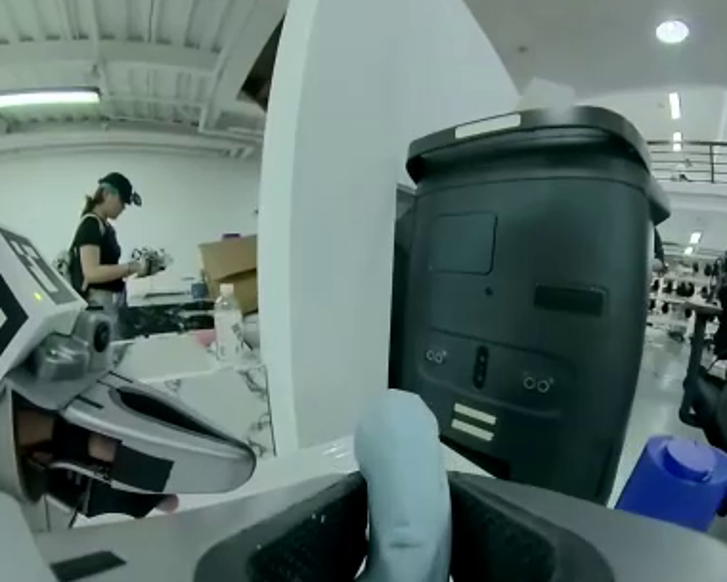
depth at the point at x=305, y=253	0.54 metres.
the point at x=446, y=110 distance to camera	1.95 metres.
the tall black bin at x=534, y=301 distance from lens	0.46 metres.
